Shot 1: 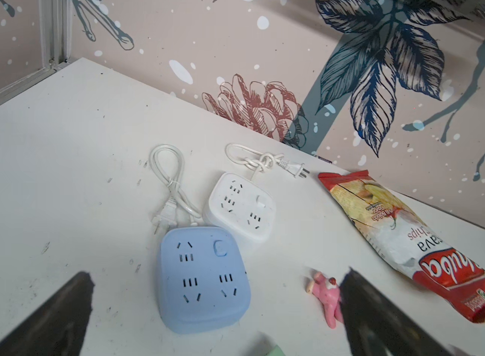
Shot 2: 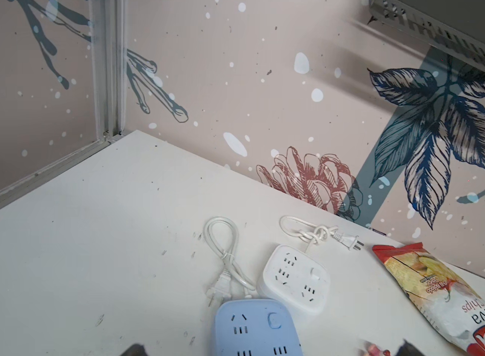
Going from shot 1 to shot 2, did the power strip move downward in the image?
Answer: Yes
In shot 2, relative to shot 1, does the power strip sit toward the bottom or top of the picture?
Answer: Bottom
